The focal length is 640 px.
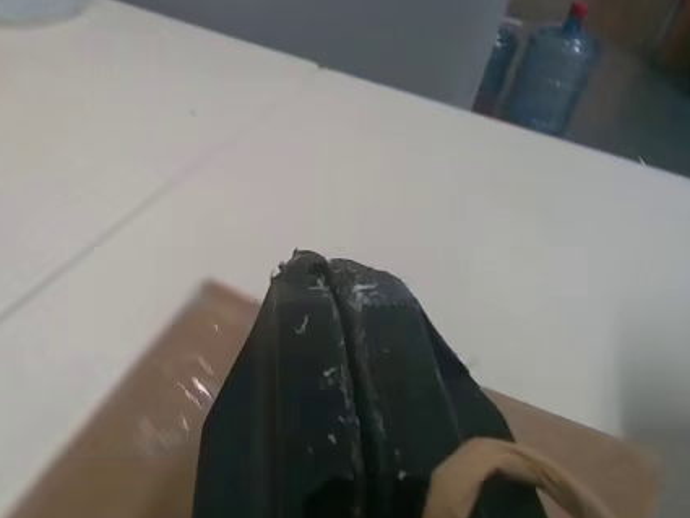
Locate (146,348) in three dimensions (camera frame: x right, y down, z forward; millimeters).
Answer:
(-98, 45, 312)

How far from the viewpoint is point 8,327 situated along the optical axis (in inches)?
12.01

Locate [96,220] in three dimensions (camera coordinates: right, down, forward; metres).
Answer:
(-0.154, -0.024, 0.384)

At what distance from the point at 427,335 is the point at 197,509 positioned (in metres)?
0.031

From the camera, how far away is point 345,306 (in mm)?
76

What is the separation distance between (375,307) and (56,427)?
0.791 feet

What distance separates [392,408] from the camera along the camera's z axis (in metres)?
0.063

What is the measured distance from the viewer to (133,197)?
41.0 cm

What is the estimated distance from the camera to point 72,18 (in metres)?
0.632

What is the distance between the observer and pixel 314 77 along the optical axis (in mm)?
623

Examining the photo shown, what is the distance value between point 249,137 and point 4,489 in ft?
1.074

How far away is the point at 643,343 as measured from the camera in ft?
1.297

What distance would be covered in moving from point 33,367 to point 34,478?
2.35 inches

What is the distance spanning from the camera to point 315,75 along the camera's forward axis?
0.627m

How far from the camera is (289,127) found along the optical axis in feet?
1.736

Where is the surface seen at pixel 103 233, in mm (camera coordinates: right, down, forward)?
(-146, -15, 375)
